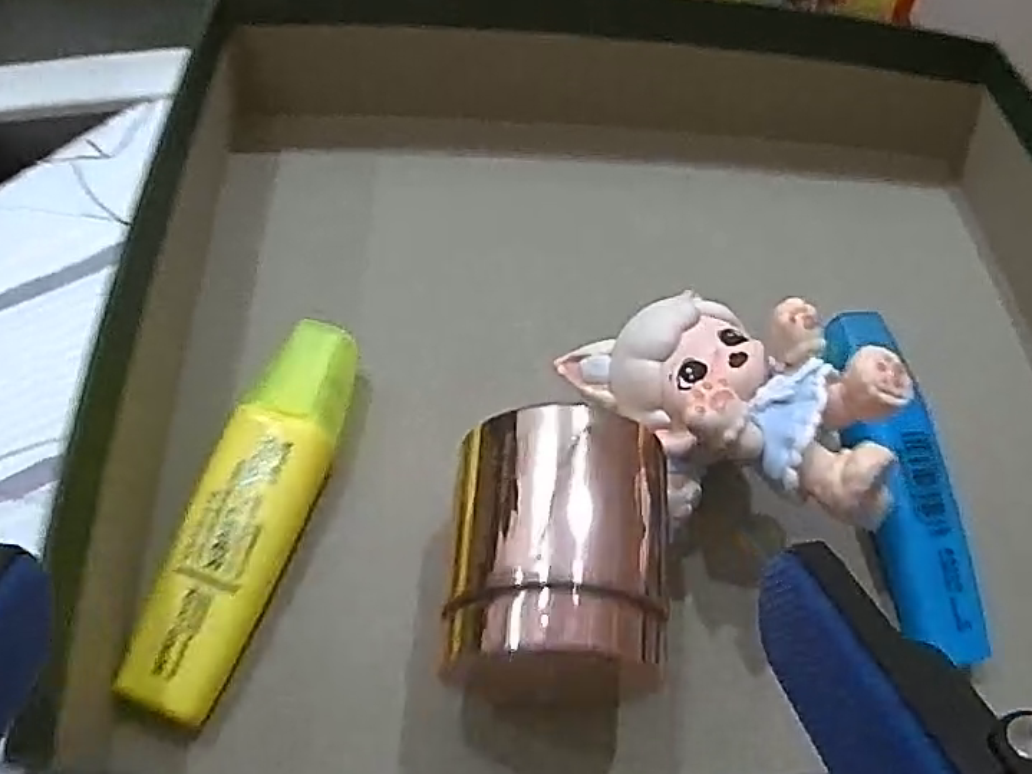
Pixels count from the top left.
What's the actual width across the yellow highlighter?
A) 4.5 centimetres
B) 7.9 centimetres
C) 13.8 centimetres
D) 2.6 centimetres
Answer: D) 2.6 centimetres
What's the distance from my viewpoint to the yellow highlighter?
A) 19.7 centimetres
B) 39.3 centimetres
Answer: A) 19.7 centimetres
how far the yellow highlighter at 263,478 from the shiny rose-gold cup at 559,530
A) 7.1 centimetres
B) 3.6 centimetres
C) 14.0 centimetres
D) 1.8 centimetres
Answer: A) 7.1 centimetres
